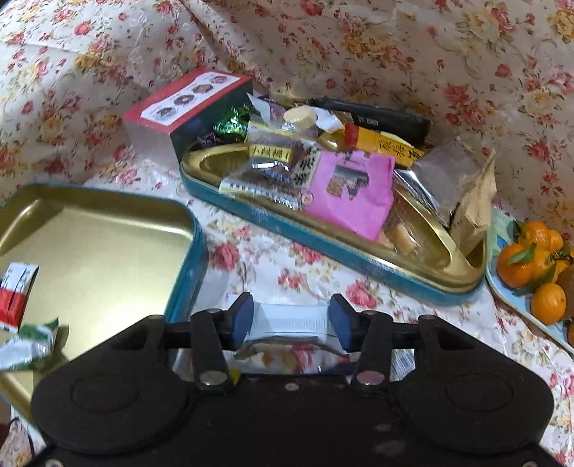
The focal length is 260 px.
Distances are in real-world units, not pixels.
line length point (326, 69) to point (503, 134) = 23.0 cm.
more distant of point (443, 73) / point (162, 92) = Point (162, 92).
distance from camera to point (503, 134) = 20.6 cm.
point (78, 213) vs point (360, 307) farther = Point (78, 213).
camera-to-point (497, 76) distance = 16.4 cm.
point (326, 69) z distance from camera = 29.8 cm.
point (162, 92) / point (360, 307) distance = 32.8 cm.
